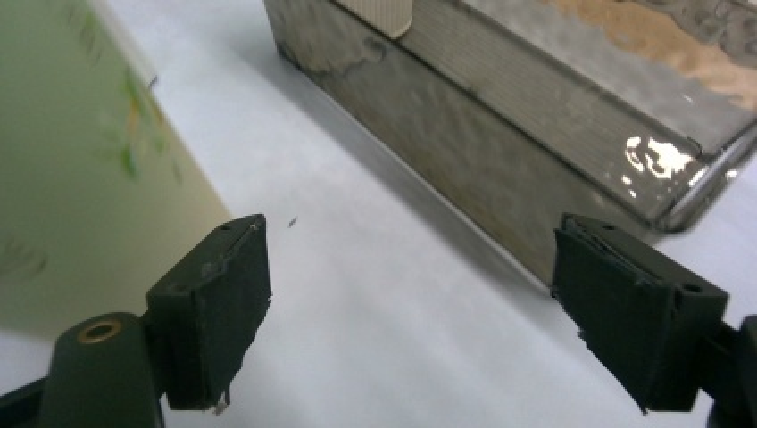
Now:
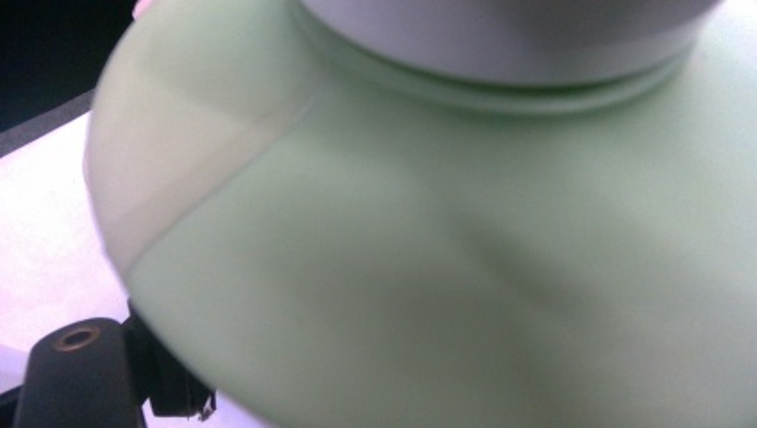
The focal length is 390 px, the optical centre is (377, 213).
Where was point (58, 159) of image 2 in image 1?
out of view
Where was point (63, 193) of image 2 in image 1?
out of view
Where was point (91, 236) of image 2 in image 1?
out of view
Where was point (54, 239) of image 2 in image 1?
out of view
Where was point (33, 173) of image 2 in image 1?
out of view
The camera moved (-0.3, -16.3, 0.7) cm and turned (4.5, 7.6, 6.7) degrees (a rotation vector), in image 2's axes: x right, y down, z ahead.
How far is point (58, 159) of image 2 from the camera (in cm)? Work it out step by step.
Same point in image 1: out of view, so can't triangulate
Estimated depth ≈ 34.6 cm
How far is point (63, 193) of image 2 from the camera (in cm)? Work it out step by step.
Same point in image 1: out of view, so can't triangulate
Estimated depth ≈ 32.6 cm
